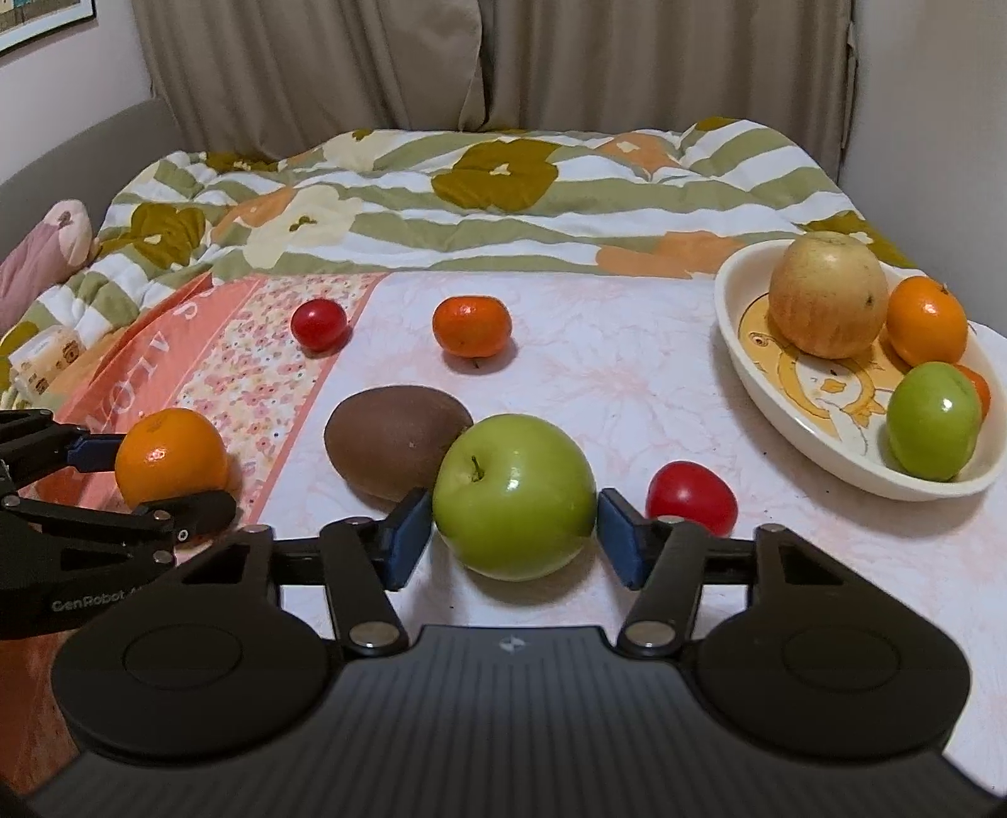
Rotate the picture so its right edge becomes the top. Is the small red fruit @ x=689, y=496 now below or above the tangerine @ x=471, y=324?
(A) below
(B) above
B
Would a line sliding down from the top of the photo reach the green apple before the tangerine @ x=471, y=324?
(A) yes
(B) no
B
Right or left: which direction should I push the white bowl @ x=754, y=376 to widen its gap from the photo's centre line?
(A) left
(B) right
B
To shift a digital zoom from framing the green apple to framing the small red fruit @ x=689, y=496, which horizontal direction must the view pan in the image, left or right?
(A) right
(B) left
A
Scanning the photo from top to bottom, do you reach the tangerine @ x=471, y=324 before the small red fruit @ x=689, y=496?
(A) no
(B) yes
B
